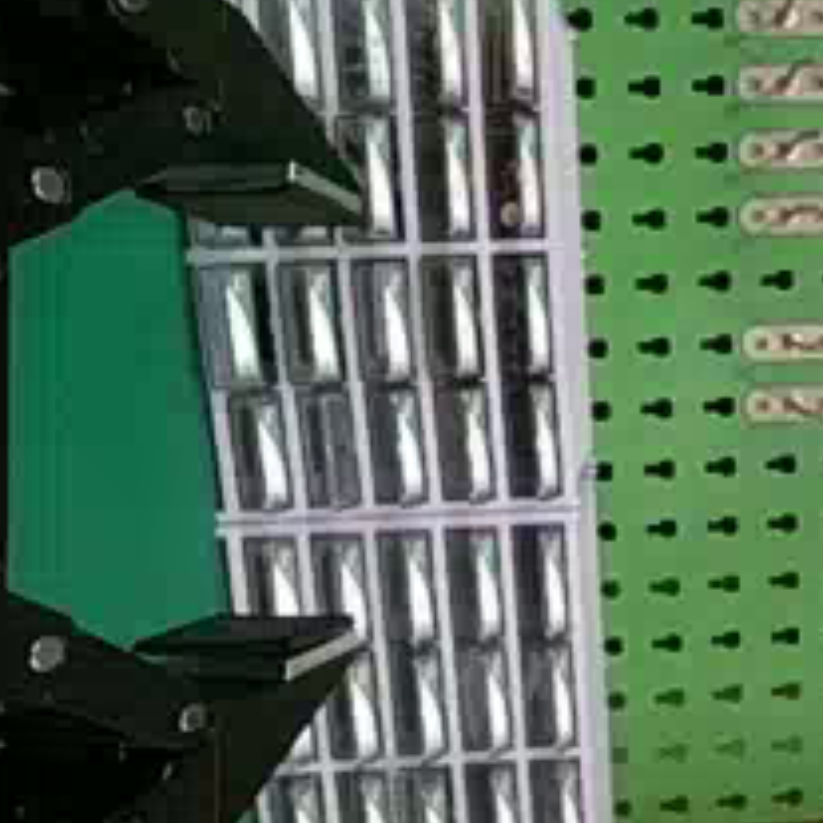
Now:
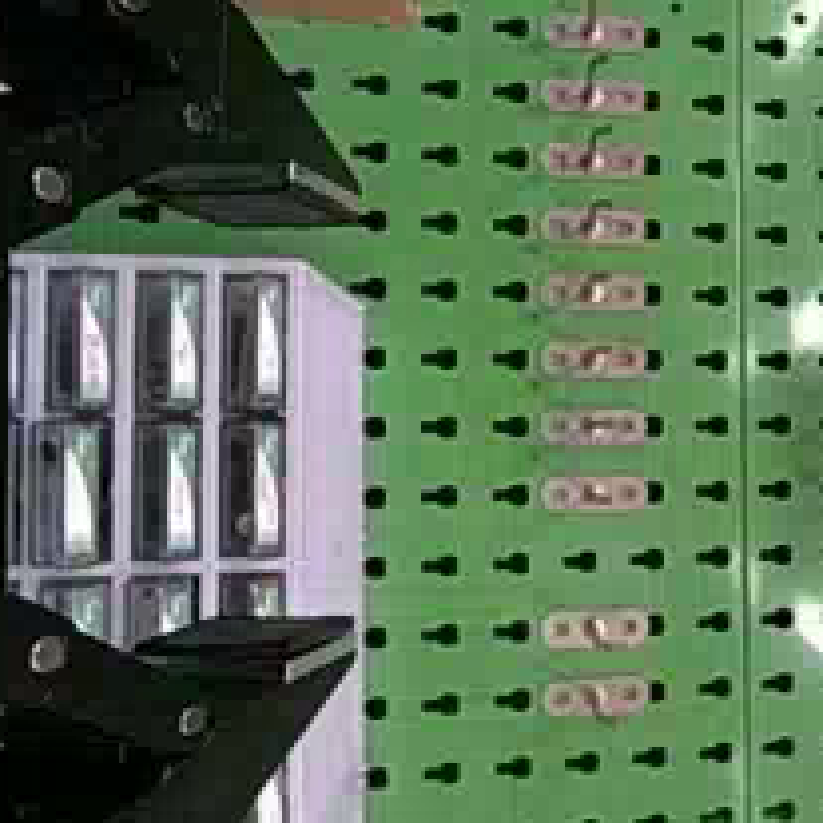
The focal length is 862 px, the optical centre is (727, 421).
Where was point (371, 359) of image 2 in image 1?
[582, 89]
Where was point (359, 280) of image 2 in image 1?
[568, 10]
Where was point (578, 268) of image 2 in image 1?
out of view
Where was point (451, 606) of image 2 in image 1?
[662, 320]
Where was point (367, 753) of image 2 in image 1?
[596, 451]
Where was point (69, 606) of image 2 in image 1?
[377, 278]
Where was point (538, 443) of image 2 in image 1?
[738, 169]
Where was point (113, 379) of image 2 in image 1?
[393, 78]
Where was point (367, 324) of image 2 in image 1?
[576, 54]
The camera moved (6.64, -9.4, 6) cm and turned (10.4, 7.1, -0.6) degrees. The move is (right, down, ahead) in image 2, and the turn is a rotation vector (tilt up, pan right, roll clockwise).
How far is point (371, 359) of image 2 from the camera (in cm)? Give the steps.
Same point in image 1: (582, 89)
Lens distortion: small
With the camera's turn undone = (582, 89) rotated by (-10.4, -7.1, 0.6) degrees = (482, 250)
Shift in x = 482 - 371 = 111 px
Pixels from centre = 482 - 727 = -245 px
Depth = (focal length * move right - pixels from centre * move ahead) / shift = (862 * 6.64 - (-245) * 6) / 111 = (5723.68 - (-1470)) / 111 = 7193.68 / 111 = 64.8 cm
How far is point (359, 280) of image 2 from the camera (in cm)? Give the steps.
Same point in image 1: (568, 10)
Lens distortion: small
With the camera's turn undone = (568, 10) rotated by (-10.4, -7.1, 0.6) degrees = (472, 178)
Shift in x = 472 - 359 = 113 px
Pixels from centre = 472 - 727 = -255 px
Depth = (focal length * move right - pixels from centre * move ahead) / shift = (862 * 6.64 - (-255) * 6) / 113 = (5723.68 - (-1530)) / 113 = 7253.68 / 113 = 64.2 cm
